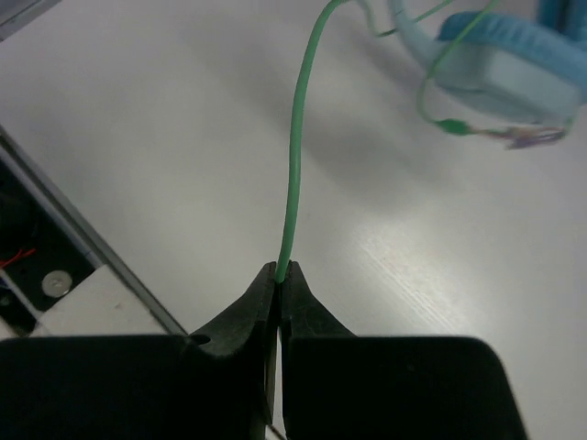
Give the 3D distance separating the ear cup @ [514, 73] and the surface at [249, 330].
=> 0.276 metres
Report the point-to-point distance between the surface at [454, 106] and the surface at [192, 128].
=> 0.335 metres
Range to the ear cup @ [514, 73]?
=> 0.256 metres
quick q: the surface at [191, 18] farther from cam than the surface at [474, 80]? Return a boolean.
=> true
